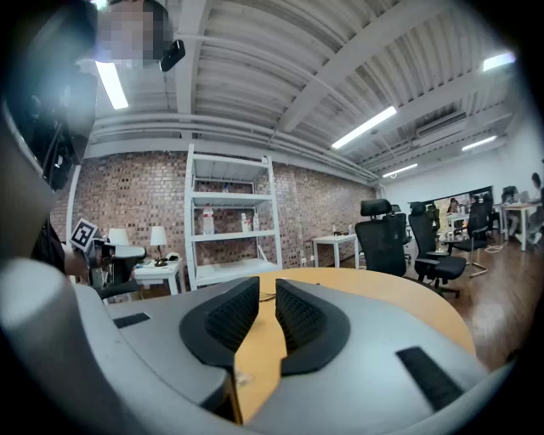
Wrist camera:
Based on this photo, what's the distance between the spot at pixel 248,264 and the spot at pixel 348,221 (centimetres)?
~285.9 cm.
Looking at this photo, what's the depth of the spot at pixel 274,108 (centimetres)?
~170.1 cm.
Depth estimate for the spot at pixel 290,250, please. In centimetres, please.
~220.2 cm.
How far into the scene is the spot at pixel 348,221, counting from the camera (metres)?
~3.110 m.
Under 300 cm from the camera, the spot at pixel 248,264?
Yes.
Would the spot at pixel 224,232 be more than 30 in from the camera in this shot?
Yes.
